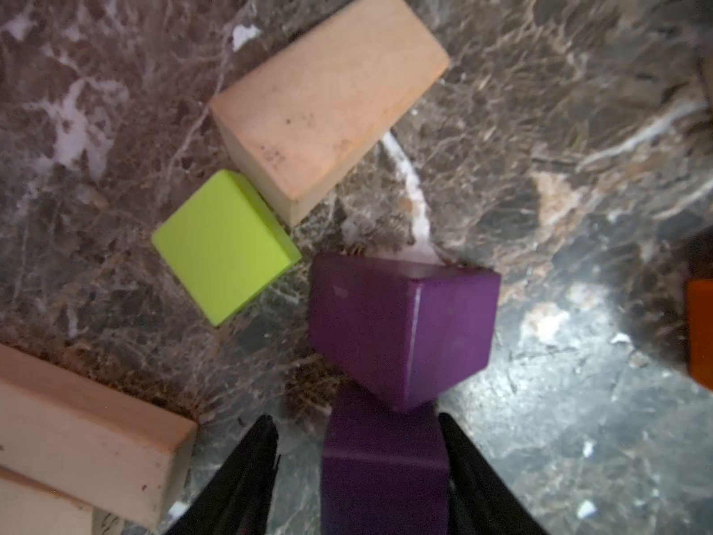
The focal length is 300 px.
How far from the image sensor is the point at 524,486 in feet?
0.328

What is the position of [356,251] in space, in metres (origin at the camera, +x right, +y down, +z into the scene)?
(0.000, -0.005, 0.094)

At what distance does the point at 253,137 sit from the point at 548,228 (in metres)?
0.084

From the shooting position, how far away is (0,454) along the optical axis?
0.100 metres

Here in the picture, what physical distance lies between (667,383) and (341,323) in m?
0.099

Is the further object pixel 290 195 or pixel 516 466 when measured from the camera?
pixel 516 466

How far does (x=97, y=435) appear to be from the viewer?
0.311 feet

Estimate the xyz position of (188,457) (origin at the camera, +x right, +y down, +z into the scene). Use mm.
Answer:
(-59, 62, 106)

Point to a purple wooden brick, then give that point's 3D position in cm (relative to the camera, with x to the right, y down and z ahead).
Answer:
(385, 468), at (0.6, 4.2, 6.8)

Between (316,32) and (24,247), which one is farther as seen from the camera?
(24,247)

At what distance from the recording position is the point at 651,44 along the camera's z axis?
0.260 ft

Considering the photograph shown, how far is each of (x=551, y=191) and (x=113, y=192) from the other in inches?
5.43

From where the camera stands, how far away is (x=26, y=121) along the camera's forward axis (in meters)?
0.098

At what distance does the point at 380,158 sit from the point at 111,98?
0.089 metres

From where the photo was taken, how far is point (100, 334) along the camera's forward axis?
0.350 ft

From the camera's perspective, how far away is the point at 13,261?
10.6cm

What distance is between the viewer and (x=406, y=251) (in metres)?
0.093
